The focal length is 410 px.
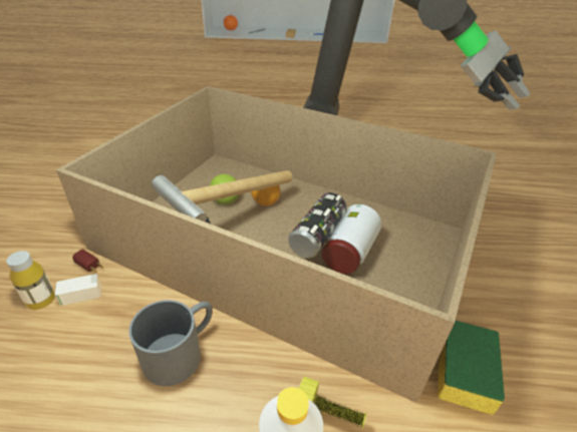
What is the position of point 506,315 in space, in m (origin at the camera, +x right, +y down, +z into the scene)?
(0.341, 0.156, 0.648)

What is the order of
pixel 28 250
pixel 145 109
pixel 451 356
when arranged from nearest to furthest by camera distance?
pixel 451 356
pixel 28 250
pixel 145 109

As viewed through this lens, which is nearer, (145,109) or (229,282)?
(229,282)

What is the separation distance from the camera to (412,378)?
505 mm

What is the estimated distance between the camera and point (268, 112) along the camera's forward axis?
86.6 cm

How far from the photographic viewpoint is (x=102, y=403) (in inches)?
20.23

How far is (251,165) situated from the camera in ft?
3.18

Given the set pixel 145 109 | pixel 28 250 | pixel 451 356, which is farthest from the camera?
pixel 145 109

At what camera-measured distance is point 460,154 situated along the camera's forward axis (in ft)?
2.39

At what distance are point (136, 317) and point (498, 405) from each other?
1.534 feet

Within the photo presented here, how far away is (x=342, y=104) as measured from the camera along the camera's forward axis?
4.152 ft

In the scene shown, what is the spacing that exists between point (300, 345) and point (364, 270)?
196 millimetres

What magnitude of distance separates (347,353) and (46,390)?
400 mm

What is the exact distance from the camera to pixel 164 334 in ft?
1.93

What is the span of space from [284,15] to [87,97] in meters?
1.02

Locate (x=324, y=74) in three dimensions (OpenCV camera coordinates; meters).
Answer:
(0.079, -0.311, 0.910)

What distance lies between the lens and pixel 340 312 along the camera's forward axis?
19.67 inches

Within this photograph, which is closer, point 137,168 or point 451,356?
point 451,356

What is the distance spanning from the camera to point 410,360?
1.603 feet

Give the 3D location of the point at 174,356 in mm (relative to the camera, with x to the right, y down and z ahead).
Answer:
(-142, 175, 501)

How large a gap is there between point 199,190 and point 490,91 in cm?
63.1

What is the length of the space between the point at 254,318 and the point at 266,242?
19.2cm
